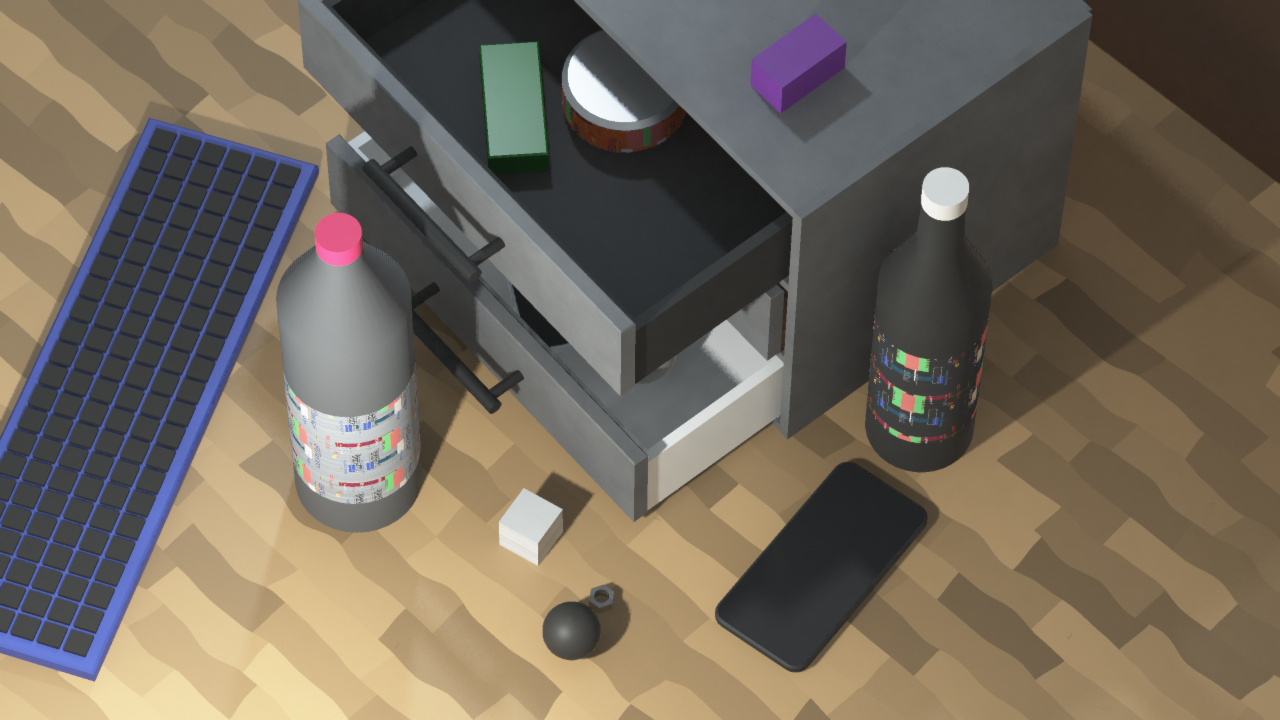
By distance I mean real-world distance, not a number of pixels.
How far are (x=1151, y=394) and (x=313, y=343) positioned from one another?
0.627 meters

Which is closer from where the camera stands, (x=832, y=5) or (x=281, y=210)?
(x=832, y=5)

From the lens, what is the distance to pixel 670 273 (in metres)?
3.217

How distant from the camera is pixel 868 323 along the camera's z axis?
3.328 meters

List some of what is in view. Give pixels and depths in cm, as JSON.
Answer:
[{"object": "bottle", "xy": [929, 335], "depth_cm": 320.8}, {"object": "cube", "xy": [530, 526], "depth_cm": 330.1}]

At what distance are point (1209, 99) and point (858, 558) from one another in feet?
1.767

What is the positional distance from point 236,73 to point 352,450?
1.350 ft

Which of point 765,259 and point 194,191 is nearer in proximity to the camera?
point 765,259

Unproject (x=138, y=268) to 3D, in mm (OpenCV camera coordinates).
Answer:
(-354, -65, 3424)

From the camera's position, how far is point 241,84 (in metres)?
3.527

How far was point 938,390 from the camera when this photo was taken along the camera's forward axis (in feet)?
10.723

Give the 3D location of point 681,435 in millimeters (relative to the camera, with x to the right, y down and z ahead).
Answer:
(28, 51, 3290)

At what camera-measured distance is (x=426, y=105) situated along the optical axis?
3210 mm

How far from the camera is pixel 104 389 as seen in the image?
3.372 m

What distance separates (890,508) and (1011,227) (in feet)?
0.713

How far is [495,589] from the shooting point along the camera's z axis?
3311 millimetres

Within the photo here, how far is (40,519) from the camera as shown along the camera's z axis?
3.317 metres
